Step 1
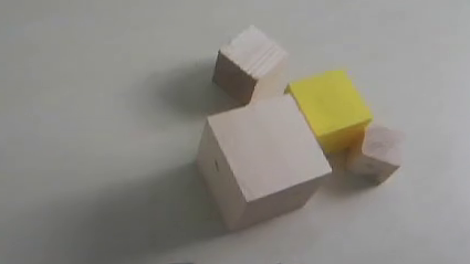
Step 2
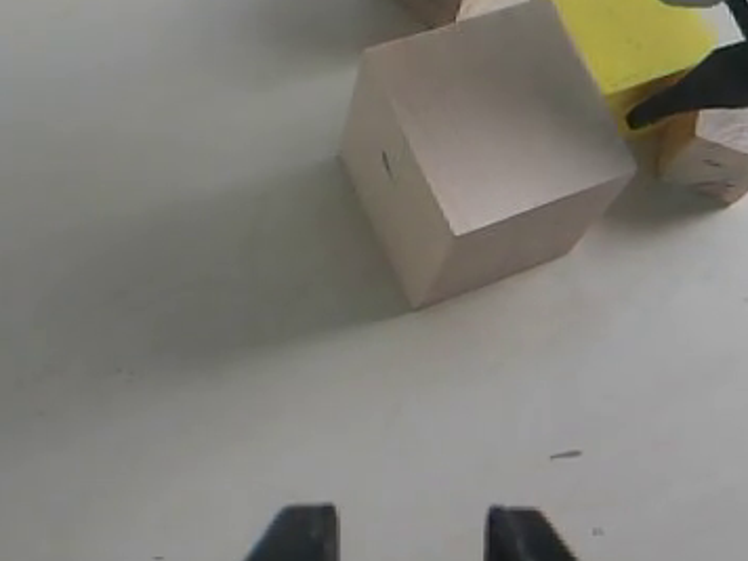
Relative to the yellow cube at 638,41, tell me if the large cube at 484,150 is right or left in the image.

Left.

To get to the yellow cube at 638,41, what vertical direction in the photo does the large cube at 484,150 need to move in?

Up.

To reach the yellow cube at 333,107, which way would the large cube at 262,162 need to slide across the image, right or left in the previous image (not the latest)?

Right.

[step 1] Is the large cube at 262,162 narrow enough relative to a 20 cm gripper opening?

Yes.

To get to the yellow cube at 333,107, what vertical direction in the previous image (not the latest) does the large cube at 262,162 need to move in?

Up.

